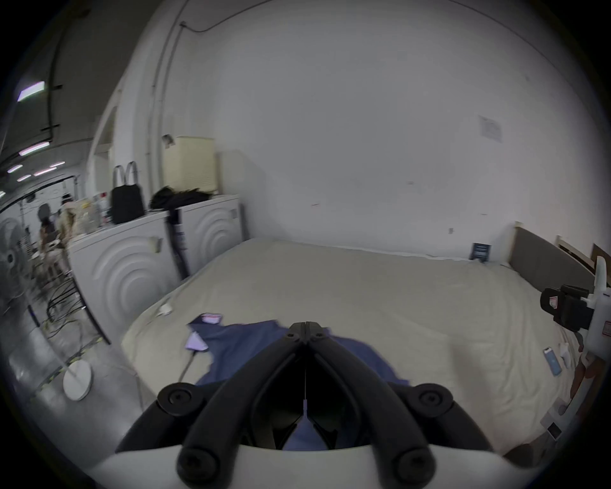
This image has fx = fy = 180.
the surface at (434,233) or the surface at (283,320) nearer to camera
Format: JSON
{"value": "surface at (283,320)"}

